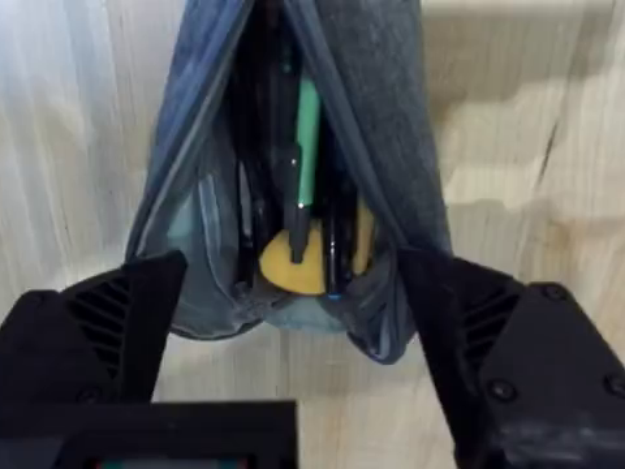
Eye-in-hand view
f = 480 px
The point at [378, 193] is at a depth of 19.3 cm.
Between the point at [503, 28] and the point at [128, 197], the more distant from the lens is the point at [128, 197].
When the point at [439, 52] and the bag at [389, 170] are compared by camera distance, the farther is the point at [439, 52].
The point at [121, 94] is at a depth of 25.3 cm.
